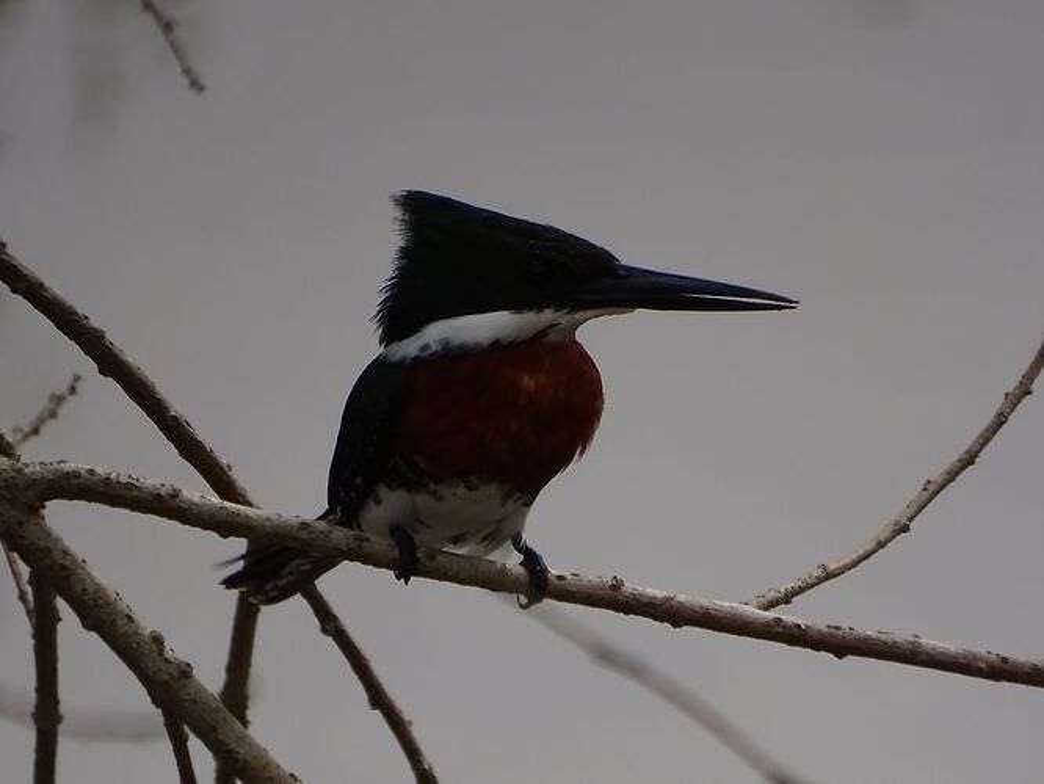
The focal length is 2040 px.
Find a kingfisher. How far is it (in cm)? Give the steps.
Position in the image: (477, 388)
Edge pixels: (279, 599), (594, 246)
Apparent size = √((594 − 279)² + (599 − 246)²) = 473 px
Actual size ≈ 15.0 cm
Distance = focal length × actual size / apparent size = 2040 × 15.0 / 473 = 64.7 cm
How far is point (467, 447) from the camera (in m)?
0.641
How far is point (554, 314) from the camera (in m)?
0.641
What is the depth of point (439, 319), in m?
0.656
